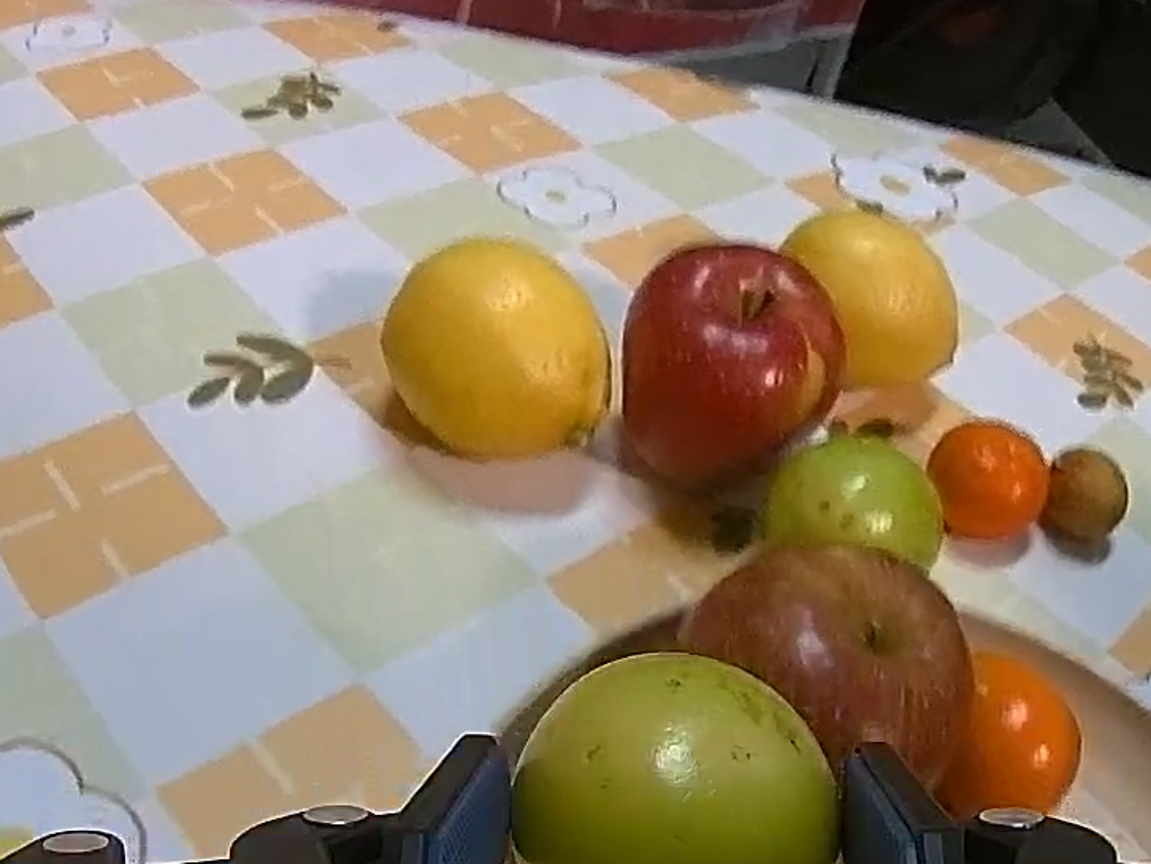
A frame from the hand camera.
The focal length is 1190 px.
Prompt: If you extend the line from the red apple located at (733, 340) through the yellow lemon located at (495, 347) beyond the yellow lemon, does it keep heading left or right horizontally?
Response: left

Prompt: Moving the center of a region of interest from the green apple located at (671, 826) over to the yellow lemon, is the horizontal move to the right or left?
Response: left

Prompt: Viewed upside down, would the green apple located at (671, 826) look lower in the photo than the yellow lemon?
Response: no

Prompt: Leaving out the nearer of the green apple located at (671, 826) and the red apple located at (733, 340) to the camera, is the red apple located at (733, 340) the one left?
Response: yes

